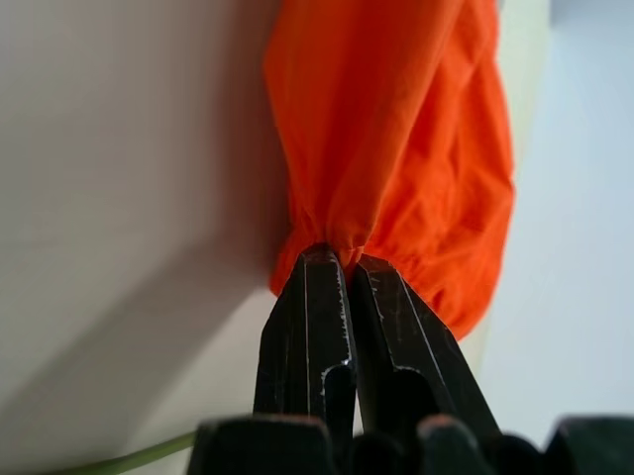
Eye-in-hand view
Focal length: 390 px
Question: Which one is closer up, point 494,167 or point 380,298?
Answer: point 380,298

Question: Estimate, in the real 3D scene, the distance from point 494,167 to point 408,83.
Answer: approximately 0.123 meters

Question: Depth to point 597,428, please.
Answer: approximately 0.048 meters

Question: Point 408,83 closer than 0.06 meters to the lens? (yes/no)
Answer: no

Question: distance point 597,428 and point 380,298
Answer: approximately 0.035 meters

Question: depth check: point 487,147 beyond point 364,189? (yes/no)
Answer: yes

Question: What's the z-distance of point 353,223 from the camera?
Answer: approximately 0.083 meters

